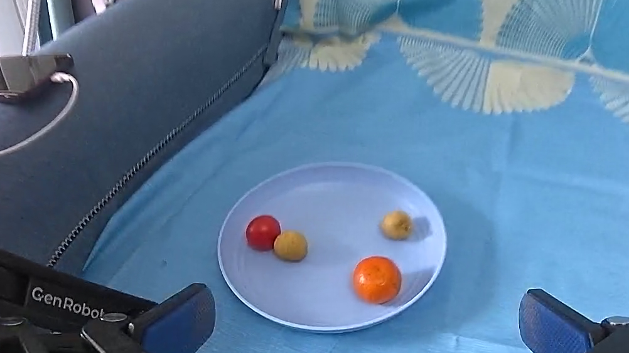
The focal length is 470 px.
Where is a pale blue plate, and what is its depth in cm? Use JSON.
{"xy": [333, 202], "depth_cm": 44.7}
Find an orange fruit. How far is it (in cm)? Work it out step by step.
Pixel: (374, 276)
Endpoints: (352, 280), (401, 280)
Size in the image = 401 - 352 = 49 px
Physical size ≈ 3.7 cm
Depth = focal length * physical size / size in the image = 470 * 3.7 / 49 = 35.5 cm
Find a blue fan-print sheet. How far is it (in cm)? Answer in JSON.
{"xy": [548, 197], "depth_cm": 45.4}
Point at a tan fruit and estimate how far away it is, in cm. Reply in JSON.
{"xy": [290, 245], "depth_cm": 38.9}
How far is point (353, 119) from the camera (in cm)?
56.0
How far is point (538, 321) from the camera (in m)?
0.12
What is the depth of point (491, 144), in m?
0.52
